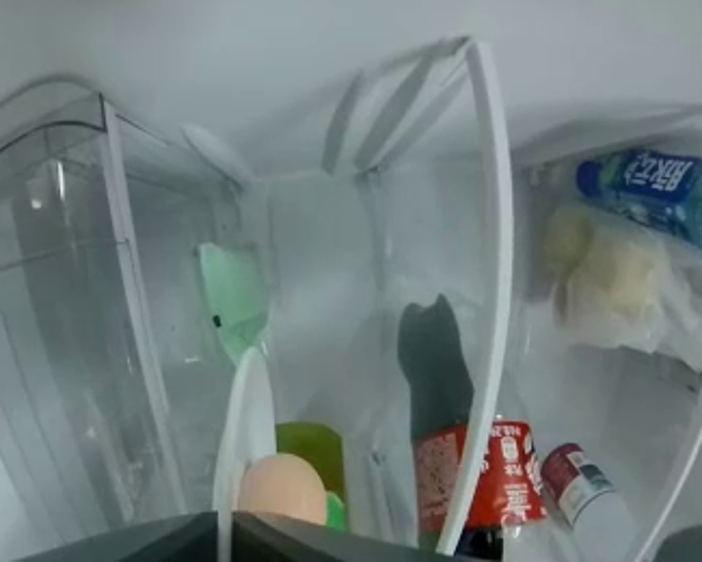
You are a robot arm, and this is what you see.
Work out how far the point at (502, 156) is from the camera's viewpoint. Give it in centimeters. 14.6
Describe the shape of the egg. It is a smooth, rounded oval.
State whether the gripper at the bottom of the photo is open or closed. open
From this vantage point, how far off is the point at (279, 288)? Give it in centimeters. 41.3
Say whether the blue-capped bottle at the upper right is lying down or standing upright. lying down
camera to the point at (465, 433) distance pls
Give it in centimeters. 24.7
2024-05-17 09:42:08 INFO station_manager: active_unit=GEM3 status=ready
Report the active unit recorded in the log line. GEM3
